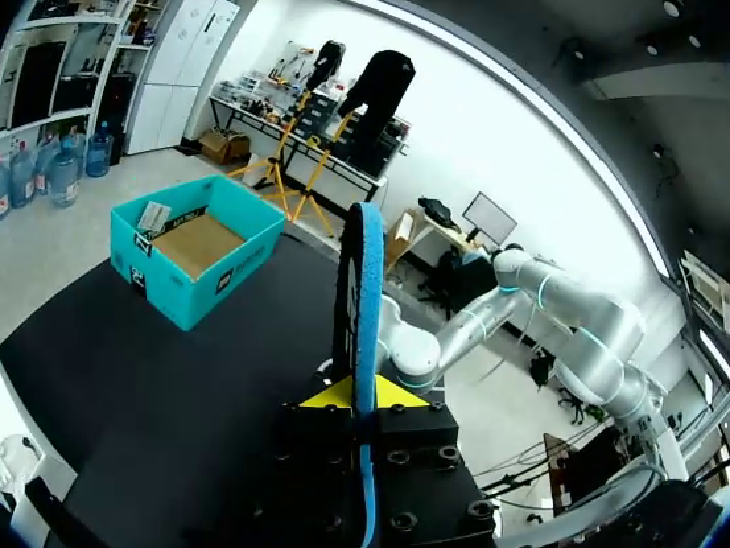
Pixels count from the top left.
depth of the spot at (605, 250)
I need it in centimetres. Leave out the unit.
278.3

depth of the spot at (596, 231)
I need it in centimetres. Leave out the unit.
273.0

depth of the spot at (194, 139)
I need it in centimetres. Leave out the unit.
272.6

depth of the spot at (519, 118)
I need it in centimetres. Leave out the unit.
245.6

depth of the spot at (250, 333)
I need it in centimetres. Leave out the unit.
59.4

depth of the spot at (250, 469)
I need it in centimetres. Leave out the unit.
36.2

